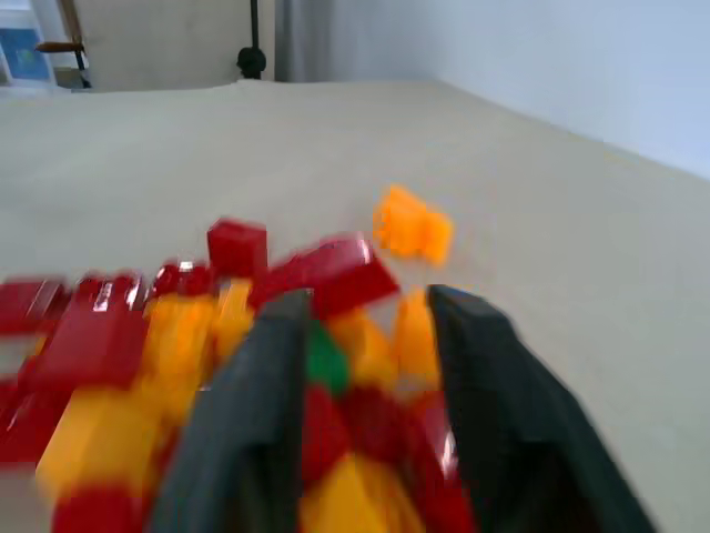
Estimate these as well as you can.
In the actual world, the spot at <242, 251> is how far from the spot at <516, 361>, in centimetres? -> 20.4
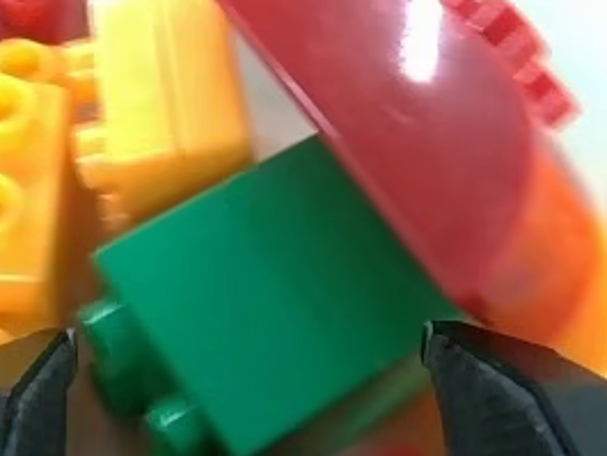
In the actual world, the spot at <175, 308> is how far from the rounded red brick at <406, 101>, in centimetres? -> 3.7
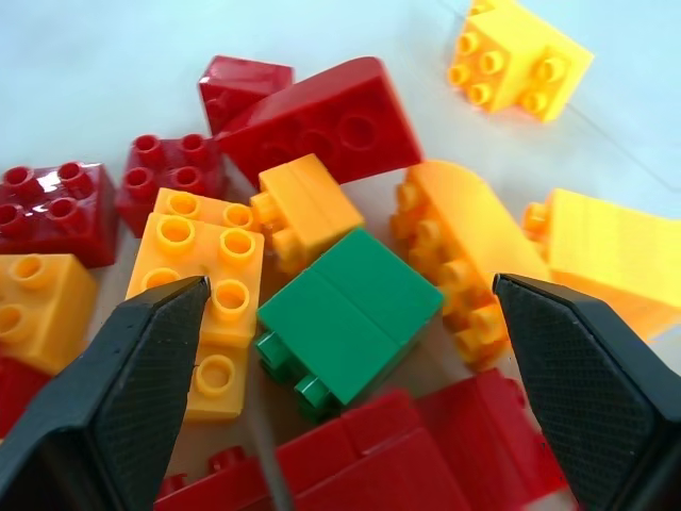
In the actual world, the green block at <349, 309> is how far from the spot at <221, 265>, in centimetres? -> 3.6
